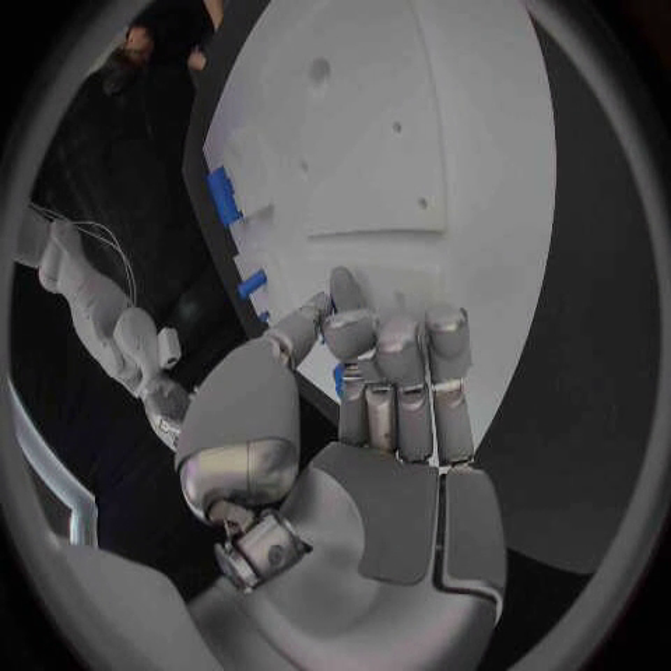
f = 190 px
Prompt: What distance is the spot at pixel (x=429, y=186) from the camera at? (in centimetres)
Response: Depth: 6.8 centimetres.

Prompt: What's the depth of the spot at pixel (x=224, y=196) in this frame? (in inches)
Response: The depth is 7.1 inches.

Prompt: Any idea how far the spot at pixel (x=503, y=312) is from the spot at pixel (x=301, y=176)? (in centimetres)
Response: 14.3 centimetres

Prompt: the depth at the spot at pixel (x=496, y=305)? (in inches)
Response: 3.0 inches, roughly.

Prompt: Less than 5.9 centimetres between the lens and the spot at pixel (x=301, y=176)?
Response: no

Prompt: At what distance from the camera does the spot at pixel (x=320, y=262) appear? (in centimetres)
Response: Somewhere near 15.8 centimetres.

